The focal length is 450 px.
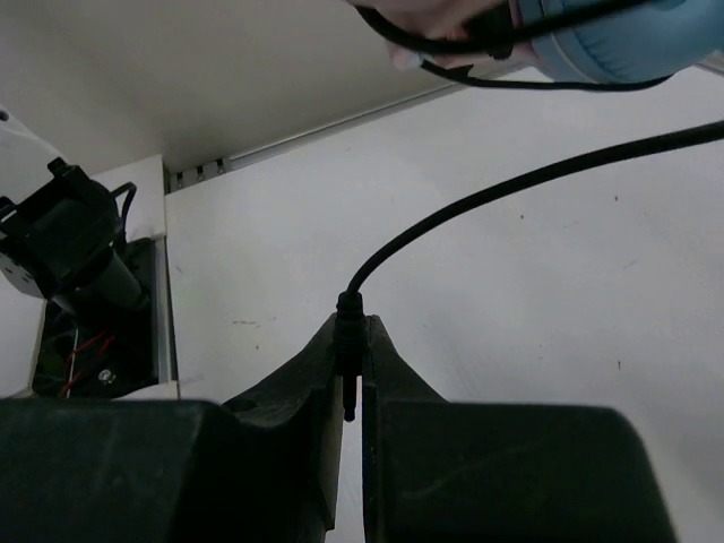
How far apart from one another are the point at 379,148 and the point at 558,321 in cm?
31.6

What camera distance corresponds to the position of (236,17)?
1.815 ft

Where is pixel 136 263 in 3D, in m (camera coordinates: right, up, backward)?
(-0.247, 0.005, -0.462)

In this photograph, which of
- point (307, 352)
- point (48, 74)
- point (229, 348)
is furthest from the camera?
point (48, 74)

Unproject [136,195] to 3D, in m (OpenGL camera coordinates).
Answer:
(-0.300, 0.093, -0.560)

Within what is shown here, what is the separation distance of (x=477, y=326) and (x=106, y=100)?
53.9 cm

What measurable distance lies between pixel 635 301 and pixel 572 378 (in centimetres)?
8.9

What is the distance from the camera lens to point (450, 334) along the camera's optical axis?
0.35m

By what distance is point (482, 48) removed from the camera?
0.469ft

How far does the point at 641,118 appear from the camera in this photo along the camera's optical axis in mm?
509

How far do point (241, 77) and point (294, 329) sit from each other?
0.40m

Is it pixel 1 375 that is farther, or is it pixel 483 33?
pixel 1 375

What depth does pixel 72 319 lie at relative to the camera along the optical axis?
1.342ft

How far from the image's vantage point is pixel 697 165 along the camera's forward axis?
0.44 meters

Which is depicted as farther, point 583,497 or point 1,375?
point 1,375

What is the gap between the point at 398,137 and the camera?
1.858 feet

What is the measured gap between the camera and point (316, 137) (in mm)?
627
